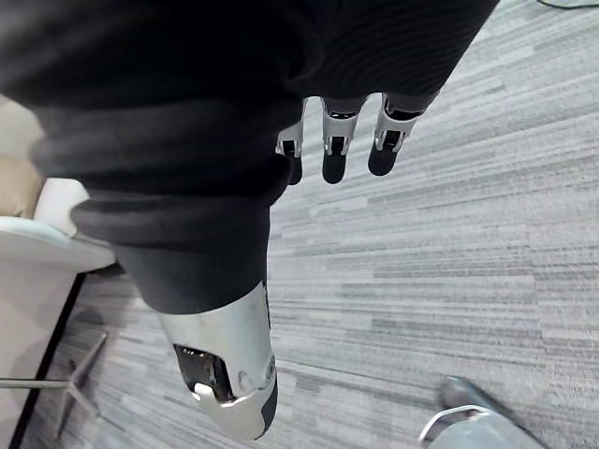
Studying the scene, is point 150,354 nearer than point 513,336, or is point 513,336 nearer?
point 513,336

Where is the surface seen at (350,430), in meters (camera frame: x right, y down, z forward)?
(0.118, 0.401, 0.577)

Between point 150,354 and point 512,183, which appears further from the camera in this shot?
point 150,354

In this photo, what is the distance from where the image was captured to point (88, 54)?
3.8 cm

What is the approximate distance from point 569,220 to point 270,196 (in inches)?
26.77

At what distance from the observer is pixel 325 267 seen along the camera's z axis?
74.4 cm

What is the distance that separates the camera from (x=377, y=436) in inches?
21.51

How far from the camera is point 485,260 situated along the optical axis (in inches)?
22.16

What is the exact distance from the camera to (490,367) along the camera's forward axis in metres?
0.494

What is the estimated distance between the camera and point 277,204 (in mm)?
920

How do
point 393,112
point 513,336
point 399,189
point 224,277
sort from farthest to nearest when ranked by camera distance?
point 399,189
point 513,336
point 393,112
point 224,277

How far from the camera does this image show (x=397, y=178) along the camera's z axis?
0.714 m

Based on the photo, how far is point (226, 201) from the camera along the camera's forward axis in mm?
53

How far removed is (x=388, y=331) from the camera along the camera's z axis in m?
0.609

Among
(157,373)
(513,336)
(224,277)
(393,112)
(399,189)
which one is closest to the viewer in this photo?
(224,277)

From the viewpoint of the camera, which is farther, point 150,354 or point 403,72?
point 150,354

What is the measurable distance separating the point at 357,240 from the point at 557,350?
412 millimetres

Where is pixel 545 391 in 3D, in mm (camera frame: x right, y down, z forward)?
(403, 250, 443)

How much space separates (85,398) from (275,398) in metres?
1.340

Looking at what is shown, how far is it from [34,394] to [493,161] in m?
1.988

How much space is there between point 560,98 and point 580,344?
0.480 m

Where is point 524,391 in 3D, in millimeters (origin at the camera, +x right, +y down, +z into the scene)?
(380, 257, 457)

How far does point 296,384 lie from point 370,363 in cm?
19.4
